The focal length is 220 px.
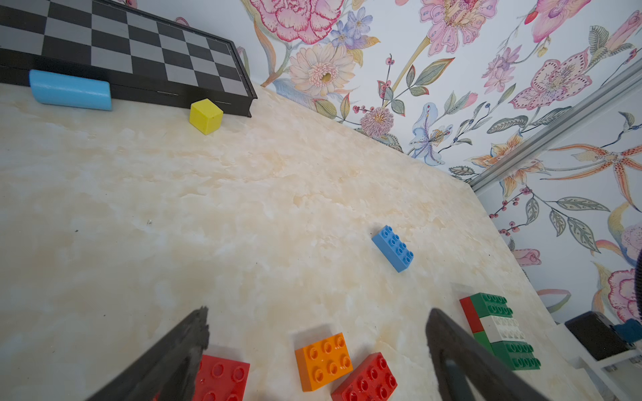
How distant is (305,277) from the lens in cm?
27.1

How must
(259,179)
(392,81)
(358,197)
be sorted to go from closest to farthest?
(259,179) < (358,197) < (392,81)

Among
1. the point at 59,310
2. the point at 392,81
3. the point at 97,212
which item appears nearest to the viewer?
the point at 59,310

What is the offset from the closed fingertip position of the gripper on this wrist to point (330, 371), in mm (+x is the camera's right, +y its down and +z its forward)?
(11, 99, 109)

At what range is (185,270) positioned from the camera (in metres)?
0.213

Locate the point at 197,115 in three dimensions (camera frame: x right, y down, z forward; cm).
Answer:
(-16.3, -10.1, 30.5)

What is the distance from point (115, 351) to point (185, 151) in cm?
20.4

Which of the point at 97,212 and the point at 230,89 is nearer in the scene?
the point at 97,212

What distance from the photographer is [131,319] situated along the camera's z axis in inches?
6.97

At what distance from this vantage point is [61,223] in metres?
0.189

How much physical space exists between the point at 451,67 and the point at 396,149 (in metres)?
0.225

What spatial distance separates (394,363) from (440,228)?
31.6cm

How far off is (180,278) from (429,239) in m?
0.423

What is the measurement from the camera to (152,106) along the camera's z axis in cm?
30.4

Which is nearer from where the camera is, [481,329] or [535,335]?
[481,329]

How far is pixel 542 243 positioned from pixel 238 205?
79.1 centimetres

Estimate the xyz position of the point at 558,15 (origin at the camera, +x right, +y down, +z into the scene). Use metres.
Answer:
(0.475, -0.332, 0.443)

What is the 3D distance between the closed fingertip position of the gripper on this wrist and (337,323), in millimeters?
185

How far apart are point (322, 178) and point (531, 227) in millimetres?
658

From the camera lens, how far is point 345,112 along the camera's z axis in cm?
56.0

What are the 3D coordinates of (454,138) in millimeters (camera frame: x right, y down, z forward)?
(392, -154, 647)

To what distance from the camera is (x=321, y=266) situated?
29.0cm

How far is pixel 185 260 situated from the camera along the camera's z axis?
21.9 cm

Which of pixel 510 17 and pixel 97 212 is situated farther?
pixel 510 17

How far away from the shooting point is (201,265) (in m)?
0.223

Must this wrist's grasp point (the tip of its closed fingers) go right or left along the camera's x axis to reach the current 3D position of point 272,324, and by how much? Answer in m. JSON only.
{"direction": "left", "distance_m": 0.045}

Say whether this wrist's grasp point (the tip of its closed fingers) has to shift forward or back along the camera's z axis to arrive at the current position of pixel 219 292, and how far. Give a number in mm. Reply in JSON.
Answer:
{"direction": "forward", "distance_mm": 122}
